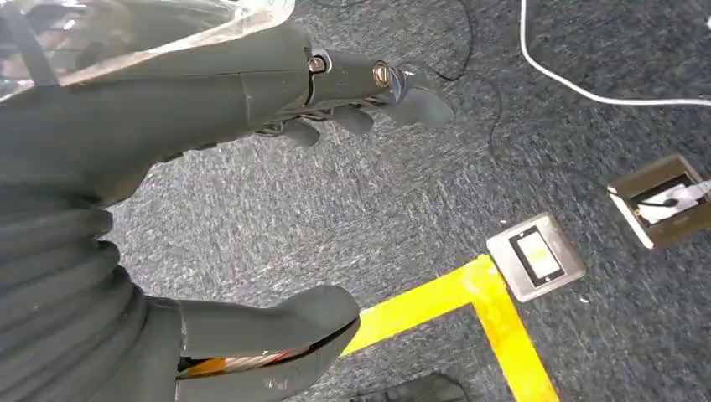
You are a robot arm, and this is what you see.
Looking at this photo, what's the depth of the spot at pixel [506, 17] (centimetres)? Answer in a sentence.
From where the picture was taken, the spot at pixel [506, 17] is about 67.2 centimetres away.
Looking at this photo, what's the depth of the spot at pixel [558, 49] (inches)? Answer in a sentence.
The spot at pixel [558, 49] is at a depth of 25.0 inches.
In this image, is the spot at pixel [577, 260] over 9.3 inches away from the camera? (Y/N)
Y.
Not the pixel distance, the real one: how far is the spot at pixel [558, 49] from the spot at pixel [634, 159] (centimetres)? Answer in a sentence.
The direct distance between the spot at pixel [558, 49] and the spot at pixel [634, 159] works out to 23.0 centimetres.
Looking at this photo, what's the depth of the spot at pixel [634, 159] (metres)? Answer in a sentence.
The estimated depth of the spot at pixel [634, 159] from the camera is 0.571 metres.
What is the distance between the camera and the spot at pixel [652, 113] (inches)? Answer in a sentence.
From the lens, the spot at pixel [652, 113] is about 22.7 inches away.
